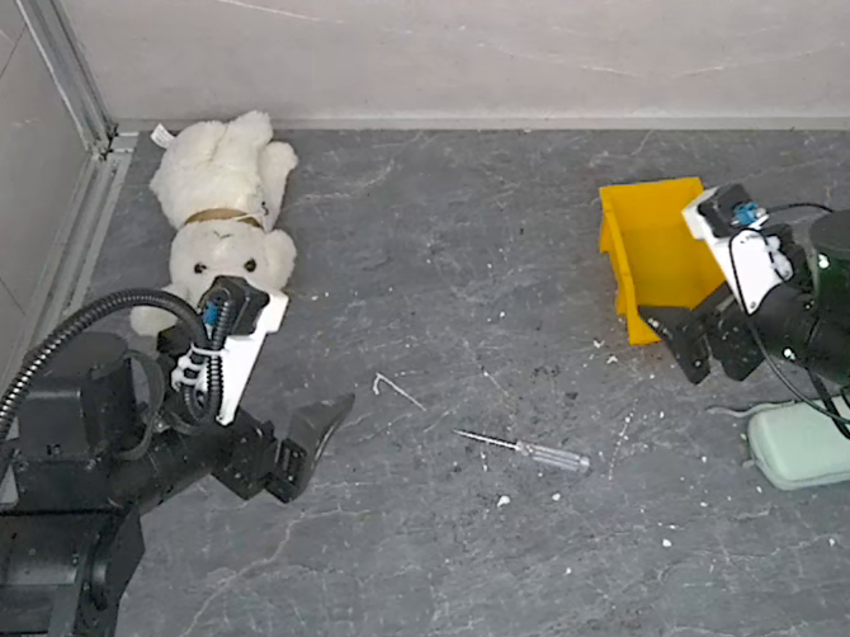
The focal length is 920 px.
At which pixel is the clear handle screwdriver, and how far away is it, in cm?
(546, 453), 92.8 cm
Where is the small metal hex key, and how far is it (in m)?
(400, 390), 0.988 m
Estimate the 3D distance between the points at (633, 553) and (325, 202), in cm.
55.6
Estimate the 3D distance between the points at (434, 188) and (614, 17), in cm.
31.0
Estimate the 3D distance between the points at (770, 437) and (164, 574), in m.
0.597
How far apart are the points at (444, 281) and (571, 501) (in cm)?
29.9
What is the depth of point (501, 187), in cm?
117.4
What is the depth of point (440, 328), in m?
1.038
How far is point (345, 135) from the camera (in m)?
1.234
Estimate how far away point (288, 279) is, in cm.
104.3
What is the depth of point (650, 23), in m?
1.149
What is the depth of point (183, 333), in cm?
65.6
